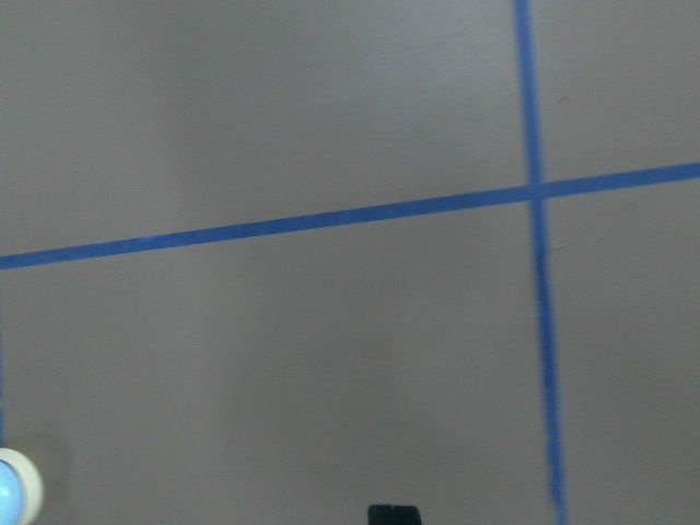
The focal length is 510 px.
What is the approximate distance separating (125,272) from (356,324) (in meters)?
0.168

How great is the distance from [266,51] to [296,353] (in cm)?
21.0

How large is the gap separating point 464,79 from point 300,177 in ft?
0.420

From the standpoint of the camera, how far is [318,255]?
1.131 ft

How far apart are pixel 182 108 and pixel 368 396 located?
23.8 cm

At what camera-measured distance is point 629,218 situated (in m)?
0.325

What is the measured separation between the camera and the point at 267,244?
349 mm

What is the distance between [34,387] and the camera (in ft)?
1.197

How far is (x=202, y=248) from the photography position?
35.4 centimetres

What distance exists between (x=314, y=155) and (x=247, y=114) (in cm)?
5.6

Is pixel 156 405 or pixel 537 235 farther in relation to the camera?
pixel 156 405

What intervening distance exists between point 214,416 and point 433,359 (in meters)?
0.155

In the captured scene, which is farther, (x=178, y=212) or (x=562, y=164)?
(x=178, y=212)

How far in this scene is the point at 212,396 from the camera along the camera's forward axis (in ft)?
1.149

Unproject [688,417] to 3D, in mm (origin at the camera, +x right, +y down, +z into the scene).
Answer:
(214, 98, 318)

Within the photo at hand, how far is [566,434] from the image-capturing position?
0.324 metres

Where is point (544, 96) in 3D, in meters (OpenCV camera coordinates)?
(0.129, -0.109, 0.333)

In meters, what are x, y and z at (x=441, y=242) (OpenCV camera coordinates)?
(0.062, -0.013, 0.336)

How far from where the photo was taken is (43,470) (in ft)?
1.184

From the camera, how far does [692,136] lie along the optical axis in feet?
1.059

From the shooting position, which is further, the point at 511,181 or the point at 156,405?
the point at 156,405
